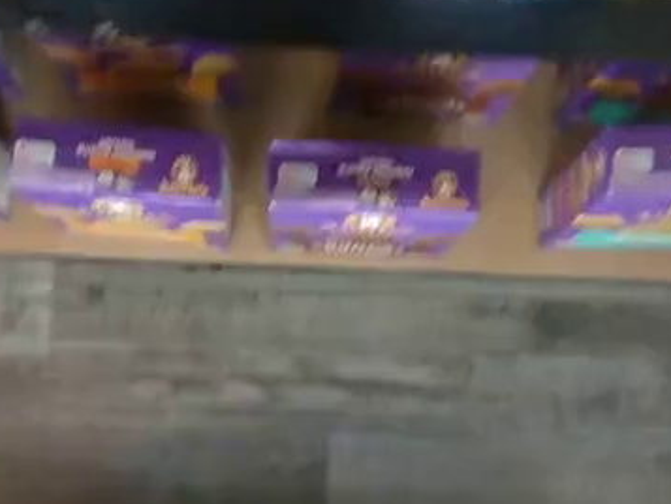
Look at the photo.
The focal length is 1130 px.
far object the surface at (664, 410) vs the surface at (185, 49) - The surface at (664, 410).
the surface at (49, 19) to the surface at (664, 410) dist - 796 mm.
estimated depth of the surface at (514, 409) - 1001 mm.
farther object (the surface at (461, 346) | the surface at (49, 19)) - The surface at (461, 346).
the surface at (658, 488) → the surface at (367, 172) length - 450 mm.
farther from lens, the surface at (658, 488) or the surface at (367, 172) - The surface at (658, 488).
